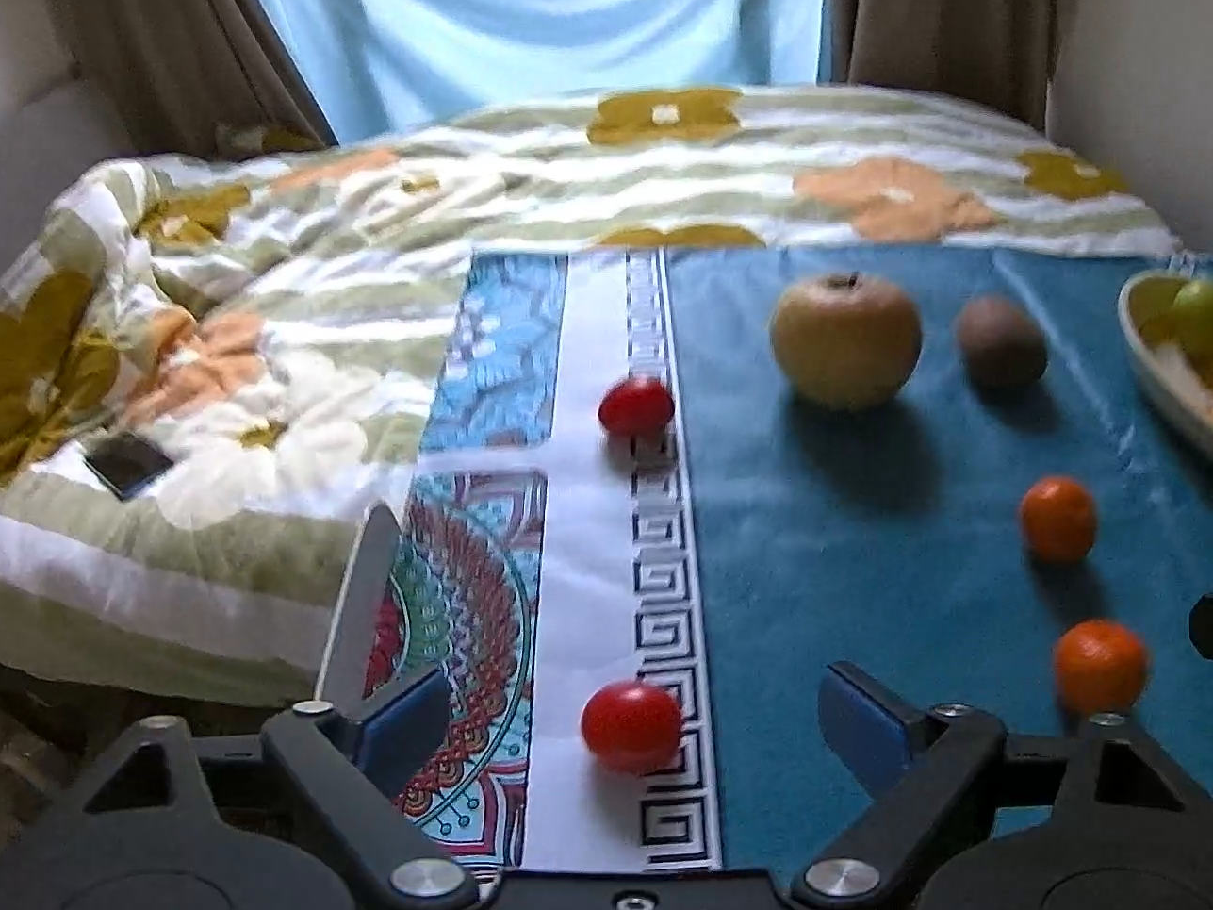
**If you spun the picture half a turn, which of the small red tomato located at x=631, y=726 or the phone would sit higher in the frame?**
the small red tomato

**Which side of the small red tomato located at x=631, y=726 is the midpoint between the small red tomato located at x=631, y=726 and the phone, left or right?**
left

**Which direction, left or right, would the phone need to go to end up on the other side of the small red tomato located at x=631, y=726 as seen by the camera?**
right

